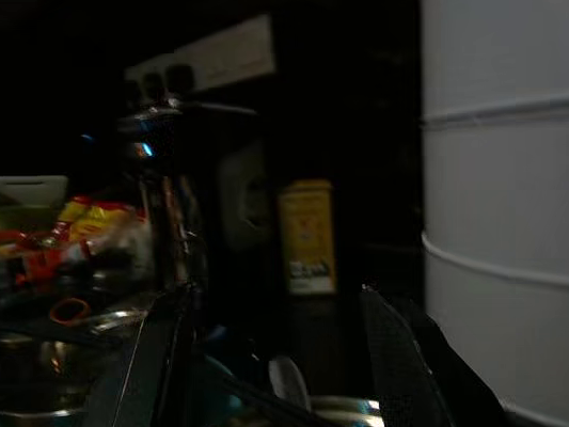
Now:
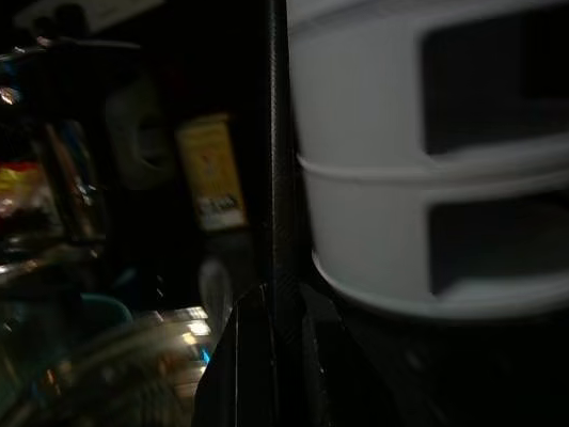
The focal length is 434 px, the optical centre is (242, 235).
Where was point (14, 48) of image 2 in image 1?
[150, 108]
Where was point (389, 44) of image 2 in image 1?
[565, 149]
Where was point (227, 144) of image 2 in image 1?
[328, 212]
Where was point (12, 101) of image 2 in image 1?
[142, 156]
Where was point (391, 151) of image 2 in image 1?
[552, 254]
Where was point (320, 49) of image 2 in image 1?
[477, 144]
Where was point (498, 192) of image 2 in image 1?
out of view
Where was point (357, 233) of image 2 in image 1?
[496, 332]
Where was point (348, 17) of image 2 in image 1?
[518, 118]
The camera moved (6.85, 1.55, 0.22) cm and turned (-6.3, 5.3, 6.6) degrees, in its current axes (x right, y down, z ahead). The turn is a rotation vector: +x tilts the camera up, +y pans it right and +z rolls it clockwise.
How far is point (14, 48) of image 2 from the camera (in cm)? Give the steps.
Match in image 1: (150, 108)
Lens distortion: small
Without the rotation = (150, 108) rotated by (6.3, -5.3, -6.6) degrees = (85, 65)
Disparity in x = 85 - 14 = 71 px
Pixels from centre = 85 - 242 = -157 px
Depth = (focal length · move right - pixels from centre · move ahead) / disparity = (434 · 6.85 - (-157) · 0.22) / 71 = (2972.9 - (-34.54)) / 71 = 3007.44 / 71 = 42.4 cm
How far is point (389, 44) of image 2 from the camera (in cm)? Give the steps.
Match in image 1: (565, 149)
Lens distortion: small
Without the rotation = (565, 149) rotated by (6.3, -5.3, -6.6) degrees = (501, 71)
Disparity in x = 501 - 389 = 112 px
Pixels from centre = 501 - 242 = 259 px
Depth = (focal length · move right - pixels from centre · move ahead) / disparity = (434 · 6.85 - 259 · 0.22) / 112 = (2972.9 - 56.98) / 112 = 2915.92 / 112 = 26.0 cm
